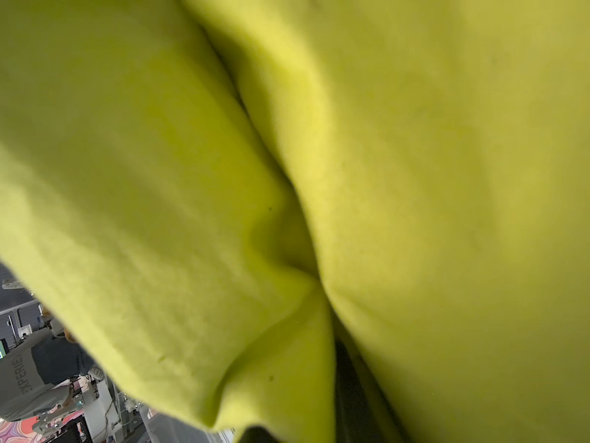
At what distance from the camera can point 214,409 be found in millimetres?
74

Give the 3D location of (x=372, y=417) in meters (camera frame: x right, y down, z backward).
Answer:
(0.020, 0.047, -0.063)

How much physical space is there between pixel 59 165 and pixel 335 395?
0.081 meters

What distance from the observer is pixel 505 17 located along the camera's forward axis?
46 mm

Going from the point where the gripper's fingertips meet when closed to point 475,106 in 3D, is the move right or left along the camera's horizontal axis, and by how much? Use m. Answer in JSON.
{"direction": "right", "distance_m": 0.035}

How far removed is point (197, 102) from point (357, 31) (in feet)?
0.121

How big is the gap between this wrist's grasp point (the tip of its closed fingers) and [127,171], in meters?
0.083

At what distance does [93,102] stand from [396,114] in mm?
64

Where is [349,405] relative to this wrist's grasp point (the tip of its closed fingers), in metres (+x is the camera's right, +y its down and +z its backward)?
(0.010, -0.006, 0.031)

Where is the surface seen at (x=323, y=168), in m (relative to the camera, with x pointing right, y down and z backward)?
(0.007, -0.011, -0.057)

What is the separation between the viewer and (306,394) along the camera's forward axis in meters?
0.065

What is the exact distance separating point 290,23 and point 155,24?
30mm

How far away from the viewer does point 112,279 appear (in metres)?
0.056

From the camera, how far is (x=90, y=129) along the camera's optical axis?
5.2 cm

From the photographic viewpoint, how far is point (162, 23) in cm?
5.6

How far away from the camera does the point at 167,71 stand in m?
0.055

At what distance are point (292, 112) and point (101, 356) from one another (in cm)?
7.3

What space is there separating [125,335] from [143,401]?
22 millimetres

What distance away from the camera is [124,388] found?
0.068 metres

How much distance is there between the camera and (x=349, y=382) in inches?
2.85

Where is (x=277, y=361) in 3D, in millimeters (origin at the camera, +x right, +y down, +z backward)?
(-5, 36, -68)
